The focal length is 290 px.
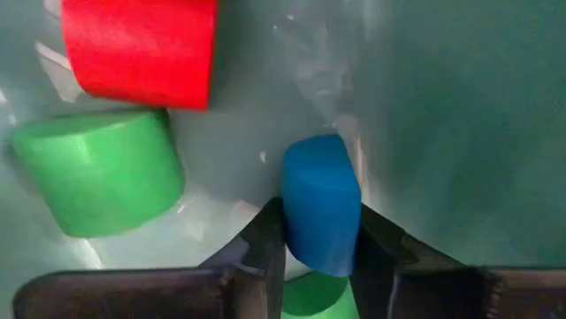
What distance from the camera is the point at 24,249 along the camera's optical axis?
0.337 feet

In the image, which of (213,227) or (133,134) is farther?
(213,227)

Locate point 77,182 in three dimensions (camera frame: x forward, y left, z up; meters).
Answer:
(0.075, 0.056, -0.006)

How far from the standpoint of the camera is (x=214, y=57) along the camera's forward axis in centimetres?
9.0

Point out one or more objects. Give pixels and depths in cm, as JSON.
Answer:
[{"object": "blue block", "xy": [321, 198], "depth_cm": 7.7}]

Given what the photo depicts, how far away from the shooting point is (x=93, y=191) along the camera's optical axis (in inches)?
3.05

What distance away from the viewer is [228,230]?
118 mm

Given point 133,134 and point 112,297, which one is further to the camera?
point 133,134

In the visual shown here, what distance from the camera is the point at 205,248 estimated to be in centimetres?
11.9

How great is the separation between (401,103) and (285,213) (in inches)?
2.37

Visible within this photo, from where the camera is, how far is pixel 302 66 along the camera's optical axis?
0.321ft

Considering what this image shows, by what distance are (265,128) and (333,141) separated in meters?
0.025

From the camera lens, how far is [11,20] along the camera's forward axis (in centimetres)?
7.6

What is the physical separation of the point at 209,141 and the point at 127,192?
3.1 centimetres

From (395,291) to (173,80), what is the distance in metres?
0.071

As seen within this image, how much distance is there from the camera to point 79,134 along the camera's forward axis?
72 millimetres

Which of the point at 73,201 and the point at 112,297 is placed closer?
the point at 112,297

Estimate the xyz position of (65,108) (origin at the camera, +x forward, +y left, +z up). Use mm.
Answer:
(87, 68, 16)
